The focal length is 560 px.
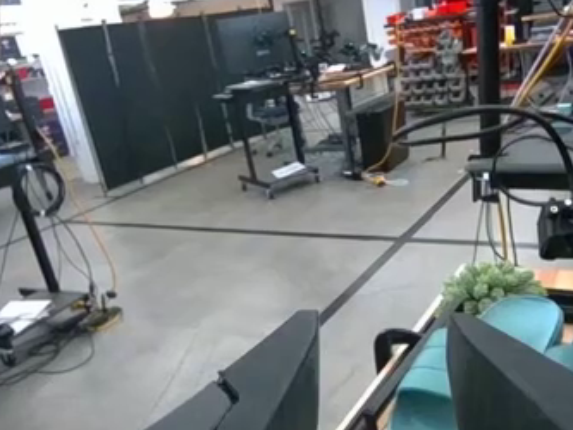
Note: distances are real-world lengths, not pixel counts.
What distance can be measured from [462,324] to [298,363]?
33 mm

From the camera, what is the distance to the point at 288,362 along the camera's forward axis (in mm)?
80

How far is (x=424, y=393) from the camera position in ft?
1.43

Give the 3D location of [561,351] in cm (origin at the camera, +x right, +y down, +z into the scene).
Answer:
(21.5, 10.7, 41.4)

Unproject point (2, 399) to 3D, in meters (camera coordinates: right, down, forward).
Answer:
(-1.318, 0.865, 2.667)

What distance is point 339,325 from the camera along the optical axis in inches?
99.86

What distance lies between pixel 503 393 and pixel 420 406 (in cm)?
38.7

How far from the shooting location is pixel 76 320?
10.571 feet

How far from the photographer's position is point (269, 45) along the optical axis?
5.36 m

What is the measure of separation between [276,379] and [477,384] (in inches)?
1.29

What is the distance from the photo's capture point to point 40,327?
3109 mm

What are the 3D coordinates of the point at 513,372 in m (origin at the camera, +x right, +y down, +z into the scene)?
(0.032, 0.022, 0.075)

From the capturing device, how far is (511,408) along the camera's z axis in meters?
0.07

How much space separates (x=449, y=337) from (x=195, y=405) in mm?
52

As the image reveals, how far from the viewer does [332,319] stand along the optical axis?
262.5 cm

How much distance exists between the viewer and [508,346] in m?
0.08
